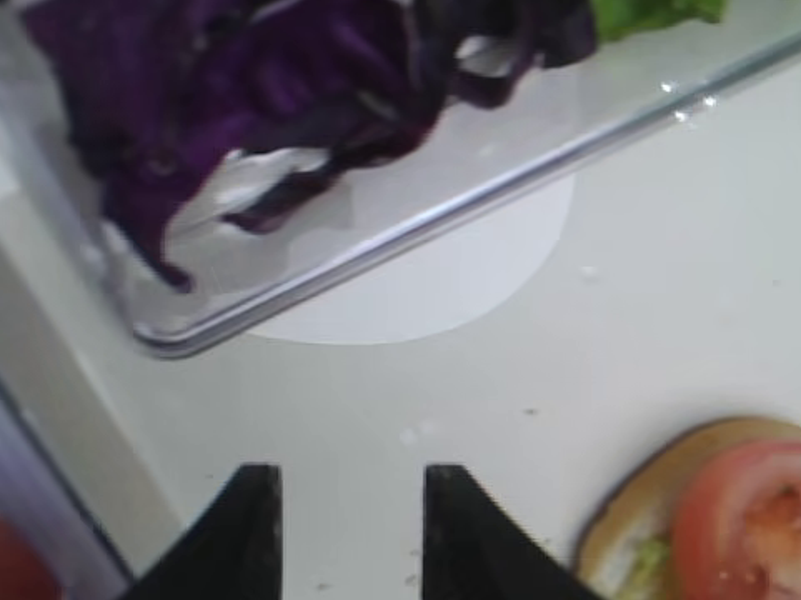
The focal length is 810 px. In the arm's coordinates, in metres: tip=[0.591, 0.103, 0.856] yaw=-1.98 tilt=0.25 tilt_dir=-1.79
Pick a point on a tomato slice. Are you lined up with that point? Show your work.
Tomato slice: pixel (773, 532)
Spot straight below the gripper: (274, 363)
Offset right in the picture ≈ 0.120 m
Offset up in the picture ≈ -0.048 m
Picture right, in the arm's axes = (cos(yaw), sin(yaw)) = (cos(-1.98), sin(-1.98)) = (-0.398, -0.917)
Picture up, in the arm's axes = (-sin(yaw), cos(yaw)) = (0.917, -0.398)
Move = offset right * picture right + offset up * picture up = 0.120 * (-0.398, -0.917) + (-0.048) * (0.917, -0.398) = (-0.092, -0.091) m
Target = tip + move = (0.591, 0.103) + (-0.092, -0.091) = (0.499, 0.012) m
Length of the move = sqrt((-0.092)^2 + (-0.091)^2) = 0.129 m
Lined up (within 0.02 m)? 0.129 >= 0.02, so no
